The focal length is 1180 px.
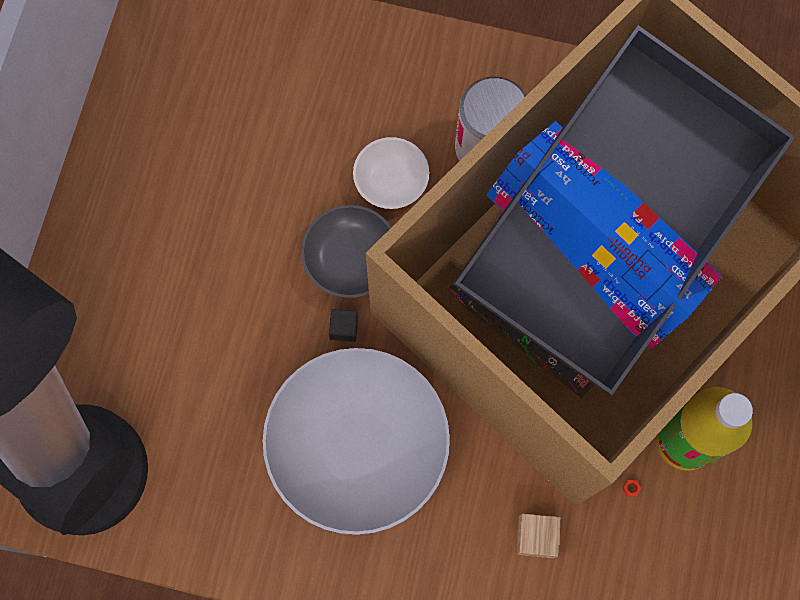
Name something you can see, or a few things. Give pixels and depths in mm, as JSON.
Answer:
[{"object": "bottle", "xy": [706, 429], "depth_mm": 1104}]

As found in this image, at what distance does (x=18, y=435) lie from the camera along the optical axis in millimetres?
930

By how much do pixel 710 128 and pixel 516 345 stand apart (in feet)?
0.97

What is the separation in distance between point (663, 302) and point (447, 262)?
0.987 ft

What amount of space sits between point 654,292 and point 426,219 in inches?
8.69

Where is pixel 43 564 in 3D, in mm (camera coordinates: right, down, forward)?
(-571, 424, 1897)

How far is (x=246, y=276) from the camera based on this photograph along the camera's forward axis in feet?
4.27

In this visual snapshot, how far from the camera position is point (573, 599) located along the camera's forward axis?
1.21 metres

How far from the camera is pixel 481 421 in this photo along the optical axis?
4.139 feet

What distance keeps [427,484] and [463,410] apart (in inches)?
4.03

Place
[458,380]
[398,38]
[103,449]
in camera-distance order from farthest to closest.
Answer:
[398,38] → [458,380] → [103,449]

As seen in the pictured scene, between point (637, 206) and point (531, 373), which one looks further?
point (531, 373)

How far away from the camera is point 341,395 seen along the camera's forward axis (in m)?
1.26

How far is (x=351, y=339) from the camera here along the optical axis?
1273mm

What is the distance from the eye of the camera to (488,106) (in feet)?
4.05

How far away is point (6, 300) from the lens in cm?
75.2

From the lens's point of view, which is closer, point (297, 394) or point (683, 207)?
point (683, 207)

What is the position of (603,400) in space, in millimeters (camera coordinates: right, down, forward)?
(217, 107, 1265)
